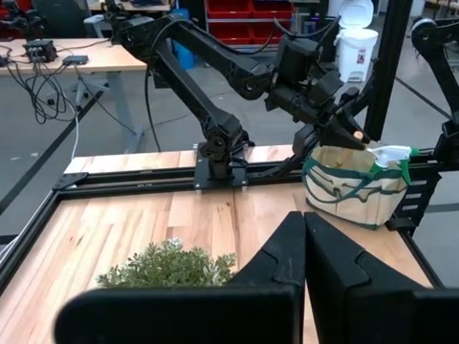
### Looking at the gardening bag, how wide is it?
202 mm

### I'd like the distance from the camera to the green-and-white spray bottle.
599 mm

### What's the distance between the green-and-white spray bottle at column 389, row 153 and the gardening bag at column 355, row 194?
108 mm

